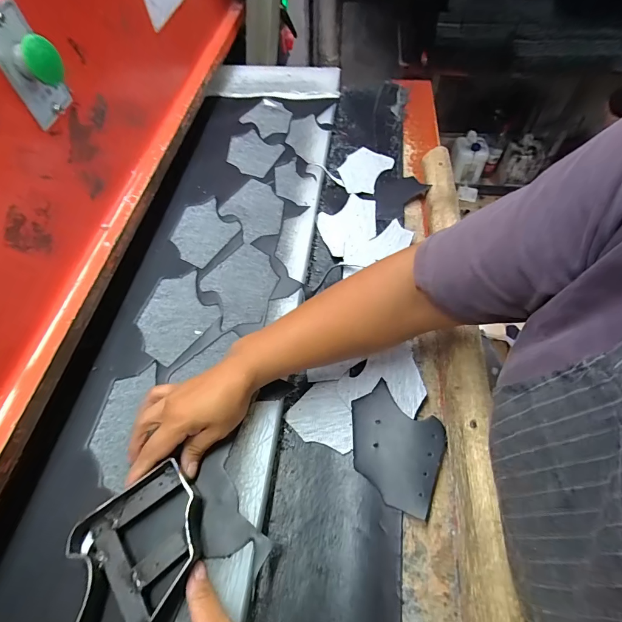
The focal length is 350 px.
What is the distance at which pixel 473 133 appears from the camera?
6.329 ft

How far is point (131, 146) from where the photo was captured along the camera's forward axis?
48.8 centimetres

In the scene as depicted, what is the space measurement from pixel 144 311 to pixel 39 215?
159 mm

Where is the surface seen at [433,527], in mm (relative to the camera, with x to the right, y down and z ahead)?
(122, 217, 349)

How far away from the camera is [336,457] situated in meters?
0.398

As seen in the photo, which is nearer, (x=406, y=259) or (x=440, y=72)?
(x=406, y=259)

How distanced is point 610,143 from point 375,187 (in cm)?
44.0

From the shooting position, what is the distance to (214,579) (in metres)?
0.316

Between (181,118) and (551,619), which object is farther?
(181,118)

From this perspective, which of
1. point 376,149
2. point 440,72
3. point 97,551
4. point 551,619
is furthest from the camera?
point 440,72

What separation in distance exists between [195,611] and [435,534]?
0.227 m

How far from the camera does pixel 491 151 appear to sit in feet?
6.221

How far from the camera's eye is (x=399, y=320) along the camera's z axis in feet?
1.171

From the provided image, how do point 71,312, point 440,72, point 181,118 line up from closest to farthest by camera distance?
point 71,312 → point 181,118 → point 440,72

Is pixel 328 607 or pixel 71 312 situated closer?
pixel 328 607

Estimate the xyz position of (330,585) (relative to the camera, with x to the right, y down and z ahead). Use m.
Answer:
(0.019, 0.270, 0.343)

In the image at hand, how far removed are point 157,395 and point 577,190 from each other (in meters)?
0.404

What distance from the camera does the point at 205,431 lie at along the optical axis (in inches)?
13.74

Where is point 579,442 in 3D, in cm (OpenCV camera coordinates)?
(15.0, 7.3, 19.5)

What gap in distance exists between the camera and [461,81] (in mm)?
1517

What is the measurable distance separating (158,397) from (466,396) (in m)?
0.335

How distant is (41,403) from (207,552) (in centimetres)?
21.9

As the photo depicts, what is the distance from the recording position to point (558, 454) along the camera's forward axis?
20.4cm
